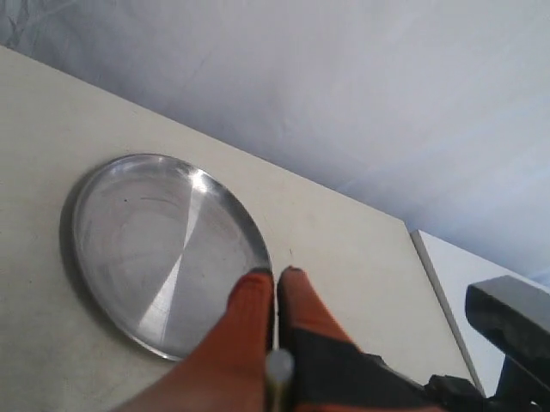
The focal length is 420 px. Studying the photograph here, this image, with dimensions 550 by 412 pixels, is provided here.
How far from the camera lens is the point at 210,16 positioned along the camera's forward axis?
626mm

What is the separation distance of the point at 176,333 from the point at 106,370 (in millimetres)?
76

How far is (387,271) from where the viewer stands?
2.638 feet

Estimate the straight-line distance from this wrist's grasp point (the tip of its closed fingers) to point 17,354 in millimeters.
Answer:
299

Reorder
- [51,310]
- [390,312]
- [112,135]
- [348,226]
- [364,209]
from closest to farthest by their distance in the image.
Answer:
[51,310] → [112,135] → [390,312] → [348,226] → [364,209]

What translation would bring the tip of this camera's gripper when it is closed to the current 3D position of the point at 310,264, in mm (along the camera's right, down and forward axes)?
(55, 88, 529)

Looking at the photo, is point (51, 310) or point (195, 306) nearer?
point (51, 310)

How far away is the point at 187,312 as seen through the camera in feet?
1.470

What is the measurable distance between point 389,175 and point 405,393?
97.8 cm

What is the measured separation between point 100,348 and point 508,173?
104.2cm

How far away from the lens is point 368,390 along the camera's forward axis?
64 millimetres

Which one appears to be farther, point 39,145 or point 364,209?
point 364,209

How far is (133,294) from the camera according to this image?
1.367 feet

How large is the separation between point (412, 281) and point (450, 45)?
453mm

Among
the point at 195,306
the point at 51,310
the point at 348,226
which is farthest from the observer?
the point at 348,226

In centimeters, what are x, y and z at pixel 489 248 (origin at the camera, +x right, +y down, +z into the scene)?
(71.5, 20.5, 141.7)

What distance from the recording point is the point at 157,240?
18.61 inches

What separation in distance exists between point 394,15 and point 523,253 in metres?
1.184

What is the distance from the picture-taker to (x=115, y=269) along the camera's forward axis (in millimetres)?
418

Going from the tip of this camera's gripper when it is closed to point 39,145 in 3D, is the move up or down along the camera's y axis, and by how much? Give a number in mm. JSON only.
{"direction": "up", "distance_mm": 74}

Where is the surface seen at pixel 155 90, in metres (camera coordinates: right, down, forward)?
(-0.199, -0.162, 0.713)

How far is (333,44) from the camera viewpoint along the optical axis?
2.296 feet

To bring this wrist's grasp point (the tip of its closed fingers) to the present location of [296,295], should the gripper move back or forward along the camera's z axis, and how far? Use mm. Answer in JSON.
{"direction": "back", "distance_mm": 21}

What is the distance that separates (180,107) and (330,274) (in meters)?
0.385

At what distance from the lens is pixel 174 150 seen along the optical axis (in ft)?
1.891

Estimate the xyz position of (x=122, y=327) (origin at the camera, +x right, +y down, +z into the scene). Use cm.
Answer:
(-13.5, 12.5, 38.0)

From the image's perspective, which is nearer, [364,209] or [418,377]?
[418,377]
